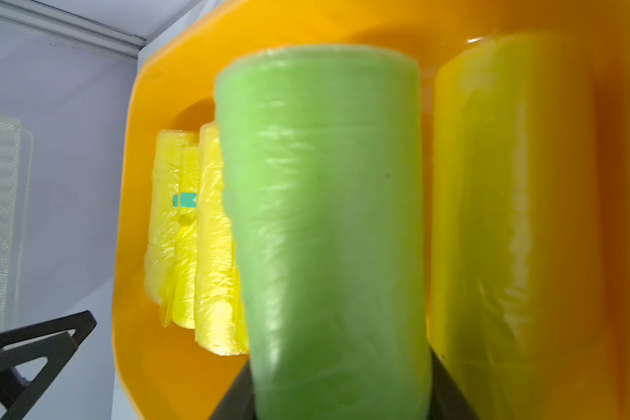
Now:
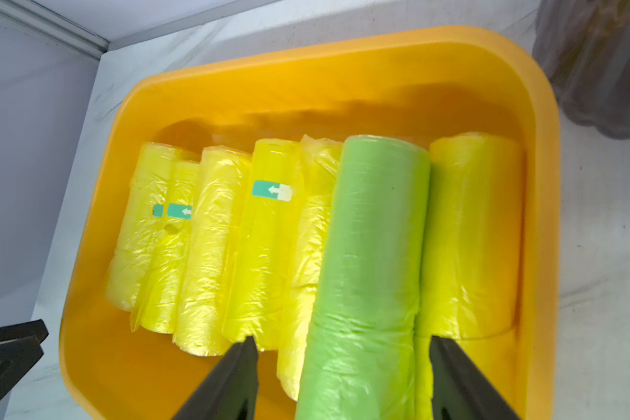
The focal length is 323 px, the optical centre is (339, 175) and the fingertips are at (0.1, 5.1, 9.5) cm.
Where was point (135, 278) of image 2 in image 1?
[164, 272]
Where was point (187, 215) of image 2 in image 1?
[195, 203]
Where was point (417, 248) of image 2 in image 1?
[418, 220]
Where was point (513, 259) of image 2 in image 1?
[592, 232]
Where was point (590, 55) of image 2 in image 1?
out of view
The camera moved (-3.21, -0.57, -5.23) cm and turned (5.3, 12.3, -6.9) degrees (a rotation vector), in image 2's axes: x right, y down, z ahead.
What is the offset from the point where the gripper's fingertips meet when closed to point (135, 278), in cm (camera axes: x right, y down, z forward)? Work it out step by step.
Match in image 1: (164, 272)
Lens distortion: small
With the camera's turn undone = (164, 272) rotated by (-5.3, -12.3, 6.9) degrees = (37, 294)
Shift in x = 37 - 135 = -98 px
Pixels from centre = 37 - 339 = -302 px
Depth = (focal length × move right - pixels from centre × move ahead) / shift = (323 × (-3.21) - (-302) × (-5.23)) / (-98) = (-1036.83 - 1579.46) / (-98) = -2616.29 / (-98) = 26.7 cm
Right of the camera ≈ -16.9 cm
Down from the camera ≈ 8.0 cm
From the fingertips = (right, down, depth) - fingertips = (-16.9, 8.0, 26.7) - (0.1, 5.1, 9.5) = (-17.0, 2.9, 17.2) cm
Is that point where the fingertips would close? no
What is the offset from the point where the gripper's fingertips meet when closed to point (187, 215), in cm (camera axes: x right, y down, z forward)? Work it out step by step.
Match in image 1: (195, 203)
Lens distortion: small
With the camera's turn undone = (195, 203) rotated by (-5.3, -12.3, 6.9) degrees = (95, 215)
Shift in x = 95 - 187 = -92 px
Pixels from centre = 95 - 339 = -244 px
Depth = (focal length × move right - pixels from centre × move ahead) / shift = (323 × (-3.21) - (-244) × (-5.23)) / (-92) = (-1036.83 - 1276.12) / (-92) = -2312.95 / (-92) = 25.1 cm
Right of the camera ≈ -11.9 cm
Down from the camera ≈ 2.9 cm
From the fingertips = (right, down, depth) - fingertips = (-11.9, 2.9, 25.1) - (0.1, 5.1, 9.5) = (-12.0, -2.2, 15.6) cm
Is that point where the fingertips would close? no
